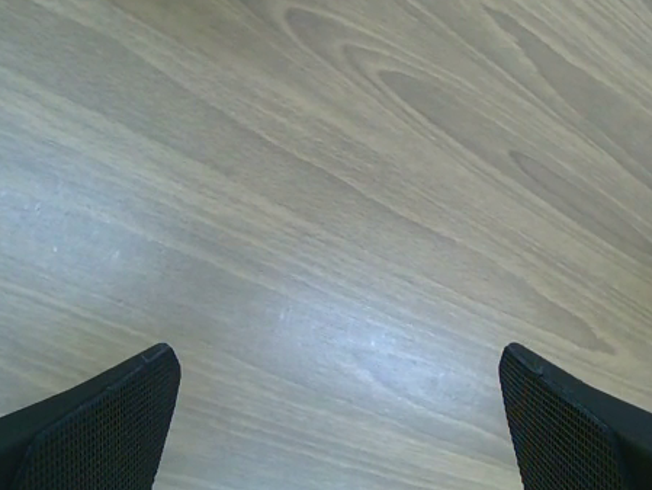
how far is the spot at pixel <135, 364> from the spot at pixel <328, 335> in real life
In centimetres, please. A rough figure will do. 16
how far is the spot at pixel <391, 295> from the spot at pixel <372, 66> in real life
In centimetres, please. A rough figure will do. 12
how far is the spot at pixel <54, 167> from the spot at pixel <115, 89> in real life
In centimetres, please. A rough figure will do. 4
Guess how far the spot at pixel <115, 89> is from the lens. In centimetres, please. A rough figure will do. 26
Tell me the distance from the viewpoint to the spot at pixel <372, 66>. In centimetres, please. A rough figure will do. 31
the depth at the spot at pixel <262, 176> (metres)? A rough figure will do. 0.28
